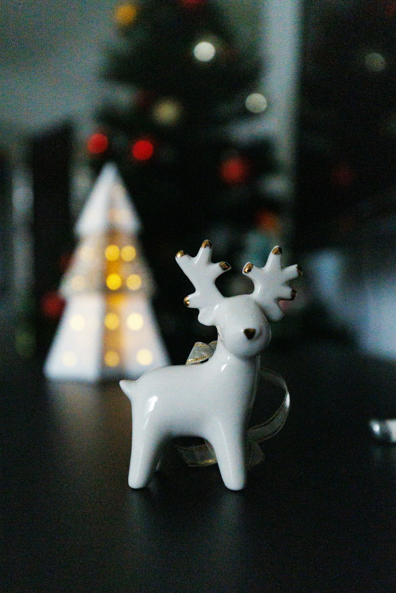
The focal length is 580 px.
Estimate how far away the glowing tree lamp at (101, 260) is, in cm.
40.6
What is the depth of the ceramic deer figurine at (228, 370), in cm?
21.0
